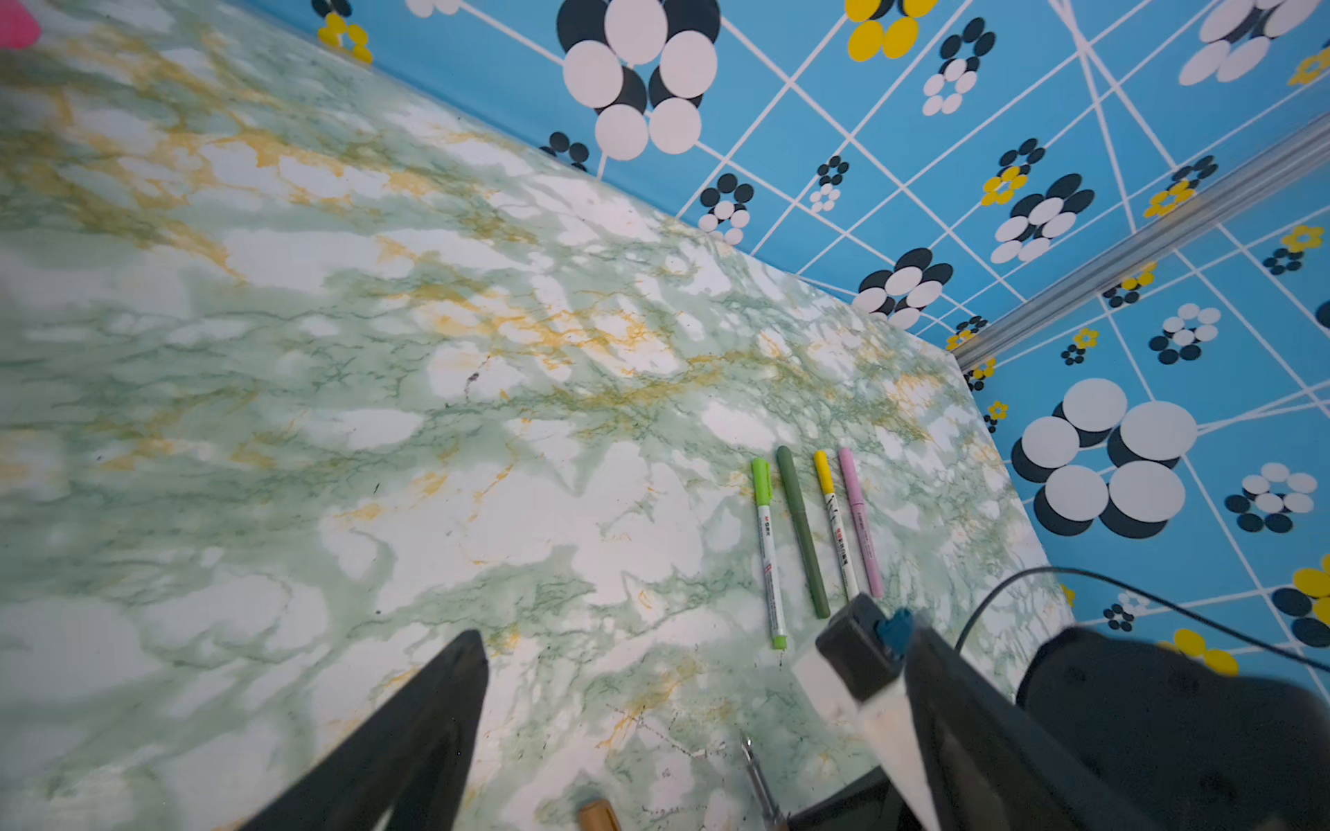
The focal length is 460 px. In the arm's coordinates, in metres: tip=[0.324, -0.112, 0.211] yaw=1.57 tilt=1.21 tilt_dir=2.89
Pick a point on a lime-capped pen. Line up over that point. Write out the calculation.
Lime-capped pen: at (759, 462)
Where the gripper would land: (460, 728)
Gap right in the image ≈ 0.195 m
Gap up in the image ≈ 0.185 m
Image right, in the arm's axes = (cos(yaw), sin(yaw)) = (cos(1.57), sin(1.57)) = (0.001, 1.000)
Image up, in the arm's axes = (-sin(yaw), cos(yaw)) = (-1.000, 0.001)
Move = gap right · image right + gap up · image up = 0.195 · (0.001, 1.000) + 0.185 · (-1.000, 0.001) = (-0.185, 0.195) m
Target = tip + move = (0.324, -0.112) + (-0.185, 0.195) = (0.139, 0.083) m
Length of the move = √((-0.185)² + 0.195²) = 0.269 m
Lined up to begin with (within 0.02 m)? 0.269 ≥ 0.02, so no
